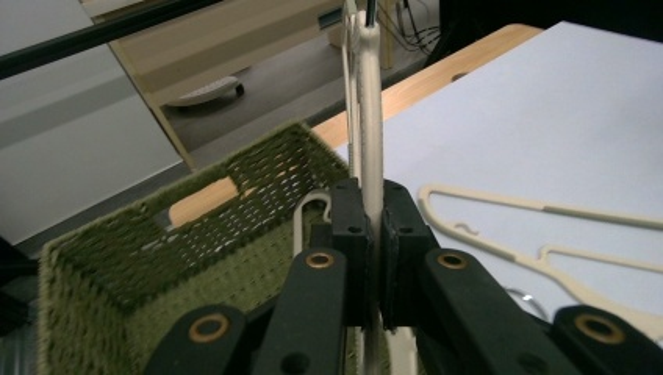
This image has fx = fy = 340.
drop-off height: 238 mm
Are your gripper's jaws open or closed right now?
Closed on an object
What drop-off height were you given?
The drop-off height I was given is 238 mm.
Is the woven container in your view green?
Yes, the woven container is green.
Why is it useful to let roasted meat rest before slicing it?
Resting helps the meat hold on to its juices when it is cut.
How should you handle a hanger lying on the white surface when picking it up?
Grip it gently by one of its thin arms and lift slowly so that it doesn't snag on anything nearby.
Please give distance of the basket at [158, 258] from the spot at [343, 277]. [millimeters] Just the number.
344
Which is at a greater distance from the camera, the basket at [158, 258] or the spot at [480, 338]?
basket at [158, 258]
